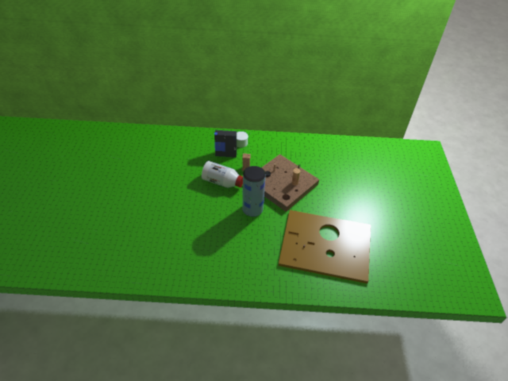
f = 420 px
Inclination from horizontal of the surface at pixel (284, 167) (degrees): 0 deg
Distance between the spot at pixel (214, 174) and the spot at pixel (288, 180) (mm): 196mm
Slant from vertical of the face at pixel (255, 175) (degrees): 89 deg
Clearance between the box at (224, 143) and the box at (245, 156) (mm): 41mm
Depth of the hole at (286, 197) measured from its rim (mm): 13mm
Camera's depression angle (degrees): 47 deg
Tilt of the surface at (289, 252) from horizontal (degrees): 0 deg
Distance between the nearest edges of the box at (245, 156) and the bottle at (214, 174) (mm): 36mm
